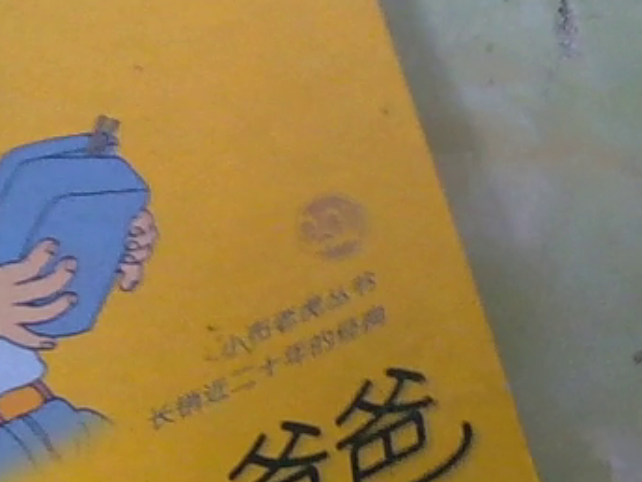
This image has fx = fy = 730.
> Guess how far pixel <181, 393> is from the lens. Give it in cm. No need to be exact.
about 10 centimetres
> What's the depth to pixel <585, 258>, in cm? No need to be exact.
about 10 centimetres
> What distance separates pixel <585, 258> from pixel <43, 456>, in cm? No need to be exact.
about 8 centimetres
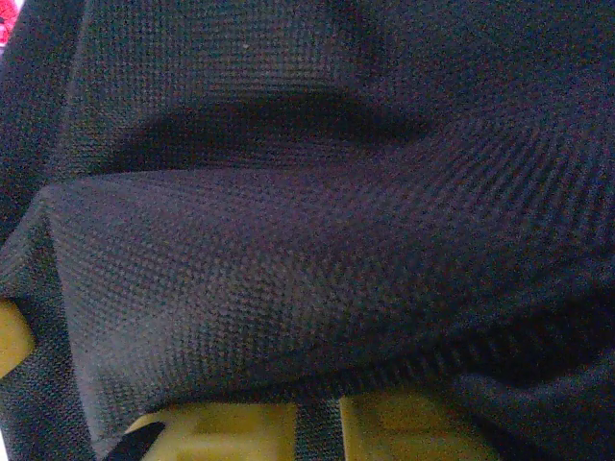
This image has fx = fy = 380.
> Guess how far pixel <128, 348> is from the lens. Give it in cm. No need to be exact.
about 7 centimetres
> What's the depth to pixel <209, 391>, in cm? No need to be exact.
about 7 centimetres
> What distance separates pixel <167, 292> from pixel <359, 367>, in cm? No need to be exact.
about 4 centimetres
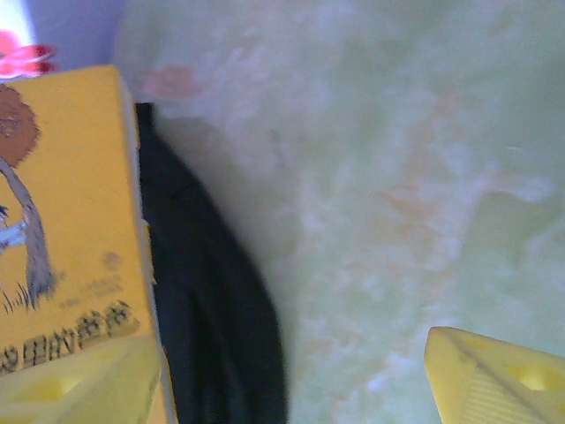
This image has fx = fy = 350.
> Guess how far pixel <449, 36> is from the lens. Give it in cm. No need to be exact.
about 15 centimetres
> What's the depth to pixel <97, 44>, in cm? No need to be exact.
about 44 centimetres
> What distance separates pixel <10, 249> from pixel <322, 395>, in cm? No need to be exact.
about 21 centimetres
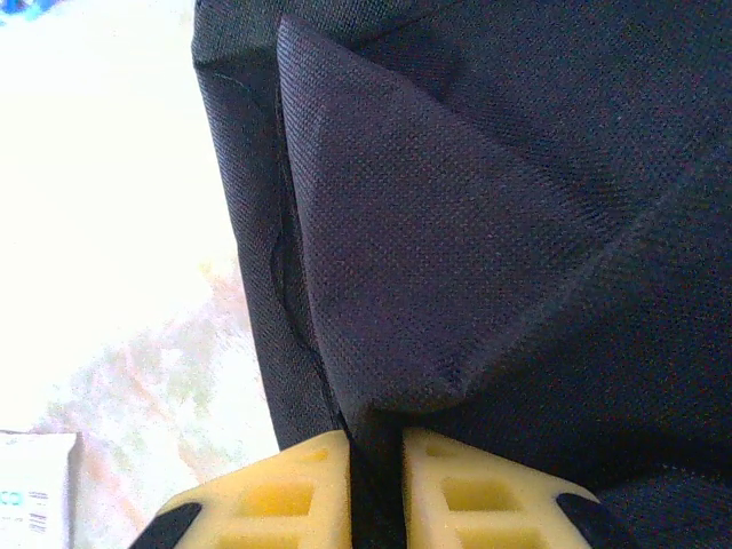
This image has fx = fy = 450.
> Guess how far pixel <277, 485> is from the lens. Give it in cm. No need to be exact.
about 7 centimetres
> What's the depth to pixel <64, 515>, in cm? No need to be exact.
about 25 centimetres
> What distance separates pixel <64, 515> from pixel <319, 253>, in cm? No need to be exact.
about 26 centimetres
